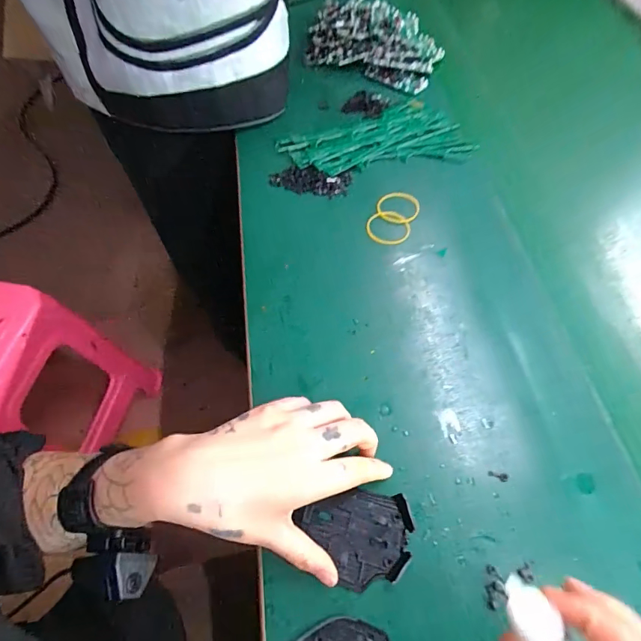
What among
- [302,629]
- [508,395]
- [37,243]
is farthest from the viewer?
[37,243]

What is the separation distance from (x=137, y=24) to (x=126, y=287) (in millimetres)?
1232

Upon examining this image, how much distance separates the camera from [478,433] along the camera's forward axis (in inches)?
13.84

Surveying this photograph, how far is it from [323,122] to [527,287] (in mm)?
342

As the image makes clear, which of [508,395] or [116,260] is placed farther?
[116,260]

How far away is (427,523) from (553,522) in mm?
93

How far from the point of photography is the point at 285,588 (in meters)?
0.301

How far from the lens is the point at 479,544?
311mm

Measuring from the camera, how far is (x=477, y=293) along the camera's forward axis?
0.425 m

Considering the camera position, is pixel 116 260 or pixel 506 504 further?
pixel 116 260

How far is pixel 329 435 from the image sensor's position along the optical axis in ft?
0.962

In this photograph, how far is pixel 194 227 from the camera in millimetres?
852

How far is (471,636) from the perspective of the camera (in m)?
0.284

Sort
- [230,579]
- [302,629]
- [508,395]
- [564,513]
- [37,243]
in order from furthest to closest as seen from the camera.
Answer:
[37,243], [230,579], [508,395], [564,513], [302,629]

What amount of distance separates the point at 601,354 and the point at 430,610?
26.9 centimetres

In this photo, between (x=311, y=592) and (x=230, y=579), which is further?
(x=230, y=579)

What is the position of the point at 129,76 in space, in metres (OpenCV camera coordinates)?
(-0.232, -0.298, 0.516)

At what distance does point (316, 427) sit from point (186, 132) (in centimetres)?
46.5

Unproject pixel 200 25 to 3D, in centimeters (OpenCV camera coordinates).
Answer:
(-14.0, -34.3, 49.1)

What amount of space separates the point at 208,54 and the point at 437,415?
478 millimetres

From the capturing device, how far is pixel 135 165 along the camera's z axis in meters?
0.707

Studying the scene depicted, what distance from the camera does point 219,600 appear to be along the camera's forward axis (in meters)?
0.470

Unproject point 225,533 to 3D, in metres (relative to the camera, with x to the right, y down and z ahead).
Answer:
(-0.061, 0.135, 0.269)
